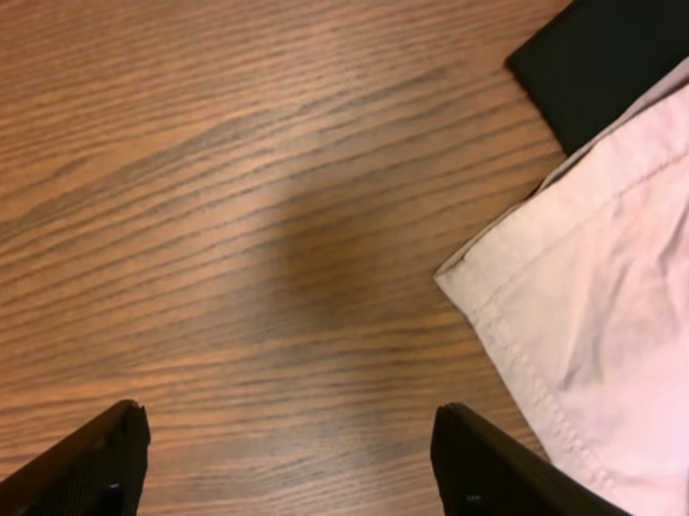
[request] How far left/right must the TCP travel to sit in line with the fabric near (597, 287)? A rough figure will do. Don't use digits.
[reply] right by sixteen centimetres
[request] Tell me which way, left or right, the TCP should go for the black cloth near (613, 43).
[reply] right
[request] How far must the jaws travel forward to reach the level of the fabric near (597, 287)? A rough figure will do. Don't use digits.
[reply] fourteen centimetres
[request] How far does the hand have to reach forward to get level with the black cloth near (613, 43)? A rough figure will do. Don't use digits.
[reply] seventeen centimetres
